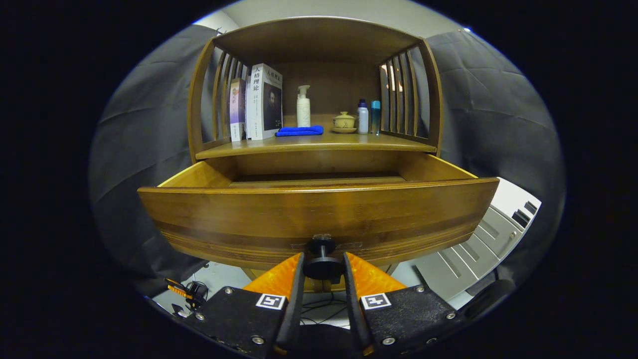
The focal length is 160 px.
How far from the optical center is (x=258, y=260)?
161 millimetres

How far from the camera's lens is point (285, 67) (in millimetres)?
457

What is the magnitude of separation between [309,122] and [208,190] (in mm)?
437

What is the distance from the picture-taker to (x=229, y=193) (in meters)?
0.13

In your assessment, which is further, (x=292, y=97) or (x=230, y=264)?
(x=292, y=97)

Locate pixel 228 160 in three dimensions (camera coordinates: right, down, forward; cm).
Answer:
(-25.5, -7.8, 38.2)

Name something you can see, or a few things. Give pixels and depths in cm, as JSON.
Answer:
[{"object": "countertop", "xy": [319, 144], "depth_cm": 28.9}, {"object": "knob", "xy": [322, 261], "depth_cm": 11.3}]

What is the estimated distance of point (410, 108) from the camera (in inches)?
14.45

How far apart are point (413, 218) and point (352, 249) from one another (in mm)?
75

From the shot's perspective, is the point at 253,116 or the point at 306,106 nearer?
the point at 253,116

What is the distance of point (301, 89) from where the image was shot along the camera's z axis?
434 mm

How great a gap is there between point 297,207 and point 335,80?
0.62 meters

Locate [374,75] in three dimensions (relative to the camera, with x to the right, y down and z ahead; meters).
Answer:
(0.213, -0.526, 0.496)

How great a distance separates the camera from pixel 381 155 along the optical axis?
451mm

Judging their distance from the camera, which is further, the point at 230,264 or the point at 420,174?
the point at 420,174

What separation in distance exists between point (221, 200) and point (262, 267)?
0.10m

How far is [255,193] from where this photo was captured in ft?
0.43

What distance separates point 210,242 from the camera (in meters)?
0.15
